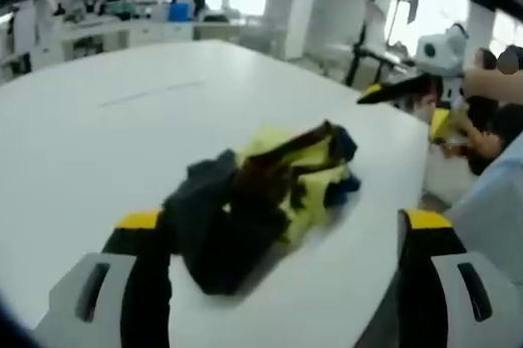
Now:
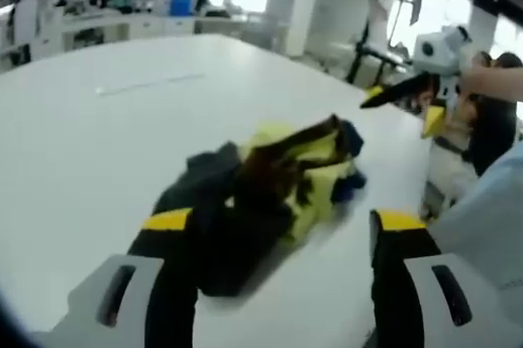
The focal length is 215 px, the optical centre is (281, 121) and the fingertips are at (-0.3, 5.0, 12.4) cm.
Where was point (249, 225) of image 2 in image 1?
[245, 229]
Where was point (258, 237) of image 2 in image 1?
[254, 240]
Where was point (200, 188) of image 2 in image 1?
[199, 194]
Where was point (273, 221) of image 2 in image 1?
[267, 225]
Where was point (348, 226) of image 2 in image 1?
[342, 229]
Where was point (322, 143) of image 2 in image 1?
[315, 149]
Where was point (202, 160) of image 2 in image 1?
[202, 168]
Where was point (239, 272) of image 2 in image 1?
[236, 273]
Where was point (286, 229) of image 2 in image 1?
[280, 233]
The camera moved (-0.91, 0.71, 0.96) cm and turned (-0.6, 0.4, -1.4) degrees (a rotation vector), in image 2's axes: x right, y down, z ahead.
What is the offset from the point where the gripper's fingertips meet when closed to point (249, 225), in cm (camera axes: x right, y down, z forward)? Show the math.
In image 1: (245, 229)
Lens distortion: too large to triangulate
Estimated depth ~ 15.9 cm
Right of the camera ~ -2.6 cm
Down from the camera ~ 8.5 cm
Offset = (right, down, depth) - fingertips = (-2.6, 8.5, 15.9) - (-0.3, 5.0, 12.4) = (-2.3, 3.5, 3.5) cm
Between the fingers? no
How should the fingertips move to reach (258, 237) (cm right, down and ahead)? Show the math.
In image 1: (254, 240)
Lens distortion: too large to triangulate
Estimated depth ~ 15.7 cm
Right of the camera ~ -1.9 cm
Down from the camera ~ 9.5 cm
Offset = (right, down, depth) - fingertips = (-1.9, 9.5, 15.7) - (-0.3, 5.0, 12.4) = (-1.6, 4.5, 3.3) cm
Between the fingers? no
